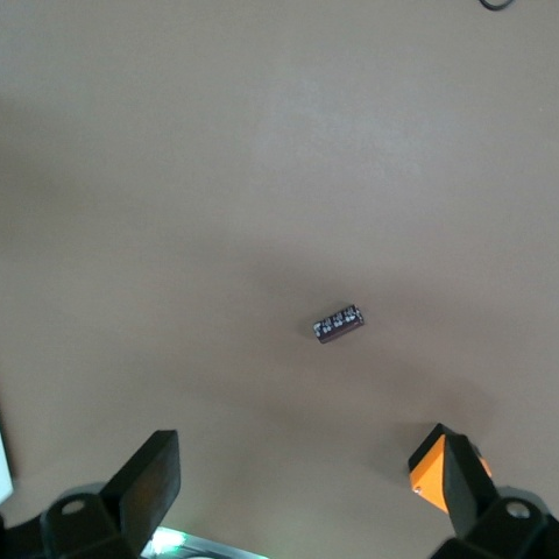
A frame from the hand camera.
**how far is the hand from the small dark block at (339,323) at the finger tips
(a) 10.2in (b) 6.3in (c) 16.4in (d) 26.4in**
c

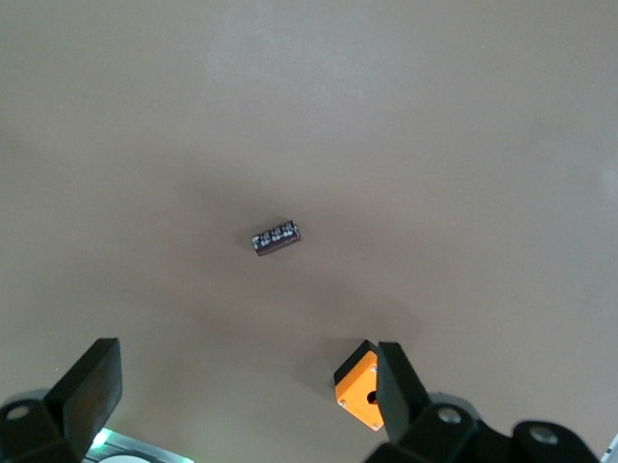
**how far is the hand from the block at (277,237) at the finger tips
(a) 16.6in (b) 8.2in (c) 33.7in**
a

